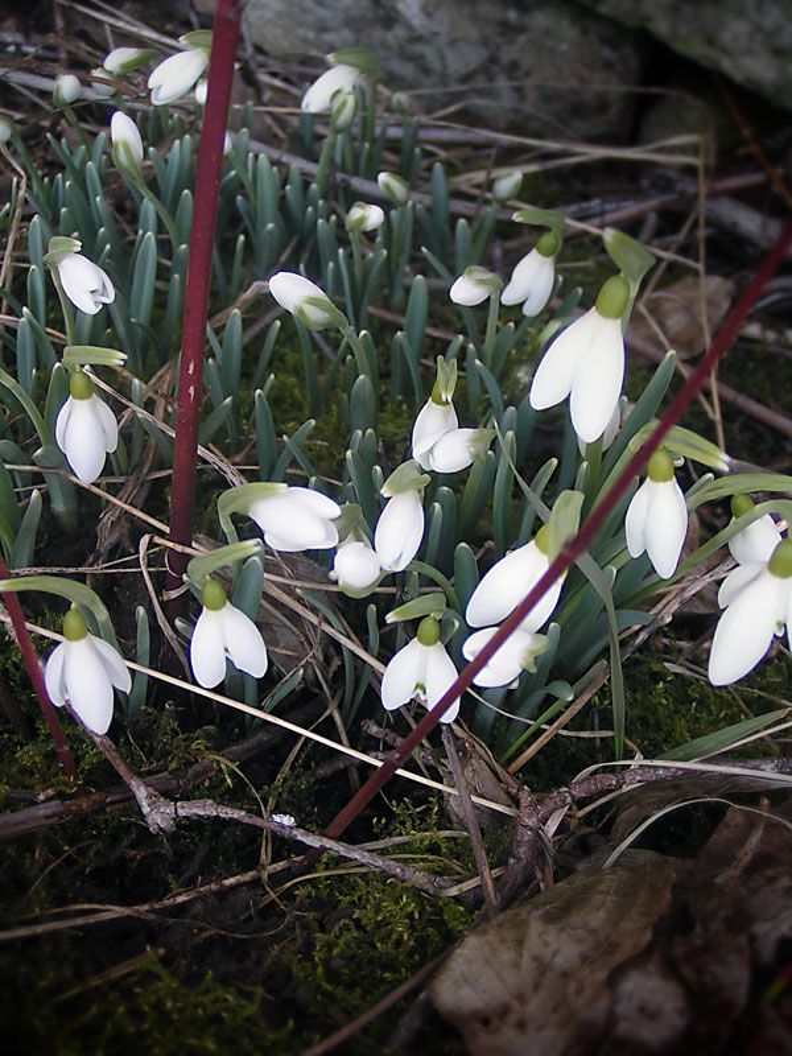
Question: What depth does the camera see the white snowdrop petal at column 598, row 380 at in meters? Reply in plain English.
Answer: Seen from the camera, the white snowdrop petal at column 598, row 380 lies at a depth of 0.281 m.

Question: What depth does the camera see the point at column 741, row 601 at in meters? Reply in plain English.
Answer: Seen from the camera, the point at column 741, row 601 lies at a depth of 0.280 m.

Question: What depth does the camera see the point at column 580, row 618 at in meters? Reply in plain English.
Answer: Seen from the camera, the point at column 580, row 618 lies at a depth of 0.319 m.

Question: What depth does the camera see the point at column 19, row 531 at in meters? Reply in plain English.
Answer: Seen from the camera, the point at column 19, row 531 lies at a depth of 0.322 m.

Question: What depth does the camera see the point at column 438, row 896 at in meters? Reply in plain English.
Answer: Seen from the camera, the point at column 438, row 896 lies at a depth of 0.300 m.

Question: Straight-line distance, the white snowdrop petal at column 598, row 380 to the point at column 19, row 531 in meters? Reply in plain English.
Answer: Taking depth into account, the white snowdrop petal at column 598, row 380 and the point at column 19, row 531 are 0.123 m apart.

